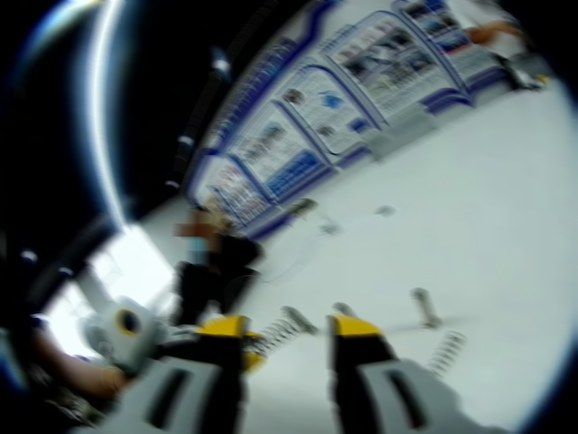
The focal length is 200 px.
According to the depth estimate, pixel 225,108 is 259.5 cm from the camera.
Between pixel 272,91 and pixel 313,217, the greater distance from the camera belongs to pixel 272,91.
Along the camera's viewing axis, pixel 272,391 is 19.3 cm out.
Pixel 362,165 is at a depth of 211.1 cm.
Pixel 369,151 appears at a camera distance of 101.3 cm.
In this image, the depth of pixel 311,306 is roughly 33.3 cm.
